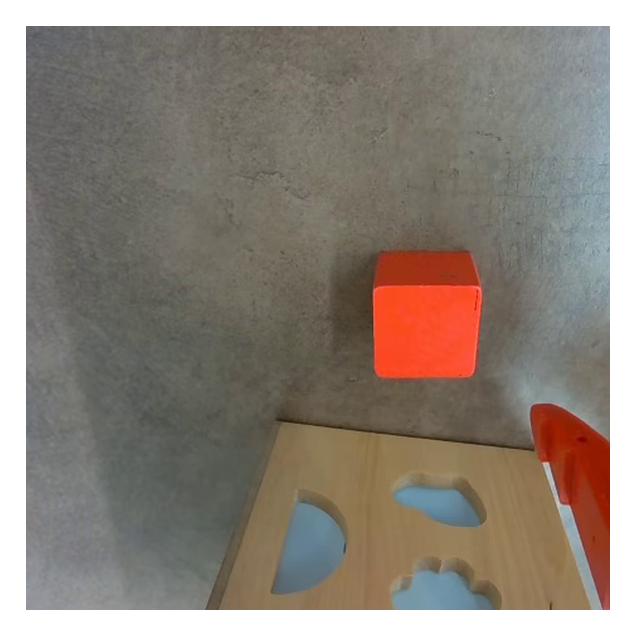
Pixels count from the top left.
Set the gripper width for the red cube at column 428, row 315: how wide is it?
Approximately 2.7 centimeters
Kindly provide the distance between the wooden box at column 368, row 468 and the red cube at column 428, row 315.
Approximately 7.9 centimeters
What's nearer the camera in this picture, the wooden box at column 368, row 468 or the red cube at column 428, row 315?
The red cube
